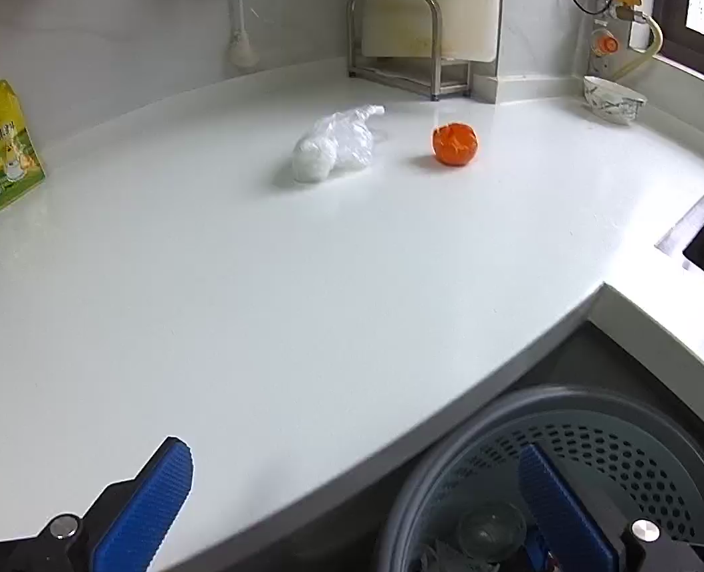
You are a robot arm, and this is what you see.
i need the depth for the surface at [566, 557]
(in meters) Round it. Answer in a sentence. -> The camera is separated from the surface at [566, 557] by 0.07 meters.
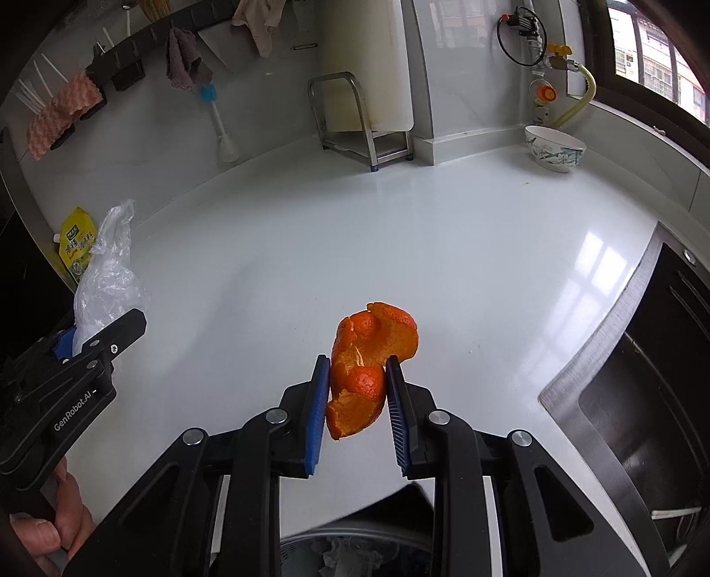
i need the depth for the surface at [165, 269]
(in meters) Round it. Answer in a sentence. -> The camera is separated from the surface at [165, 269] by 0.34 meters.
